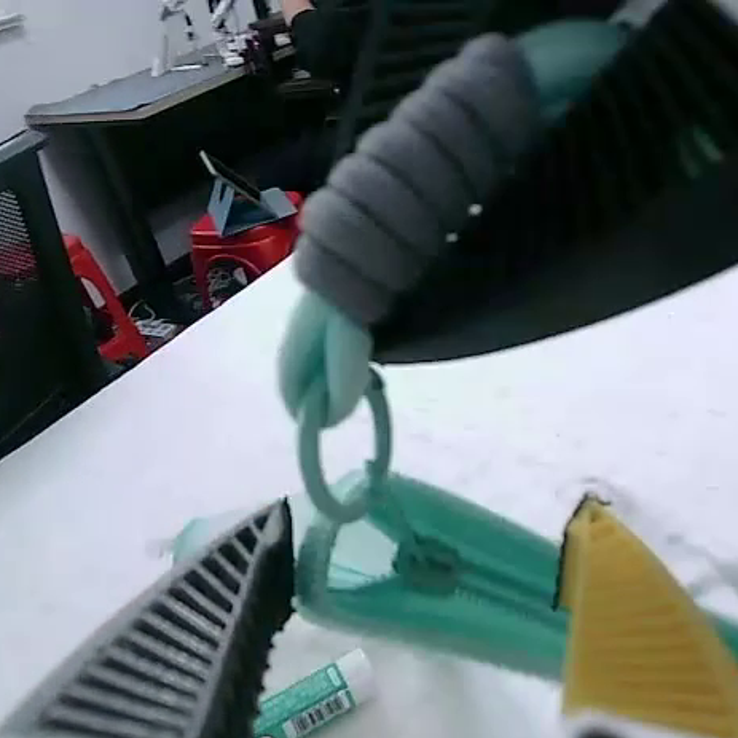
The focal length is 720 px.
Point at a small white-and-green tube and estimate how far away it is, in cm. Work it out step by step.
Position in the image: (305, 711)
Opposite edges: (292, 684), (319, 727)
Span in pixels = sqrt((319 - 292)^2 + (727 - 684)^2) = 51 px
Actual span: about 2.0 cm
Depth = focal length * actual span / span in pixels = 720 * 2.0 / 51 = 28.2 cm
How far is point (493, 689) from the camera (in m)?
0.29
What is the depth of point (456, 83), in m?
0.09
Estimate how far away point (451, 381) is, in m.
0.48
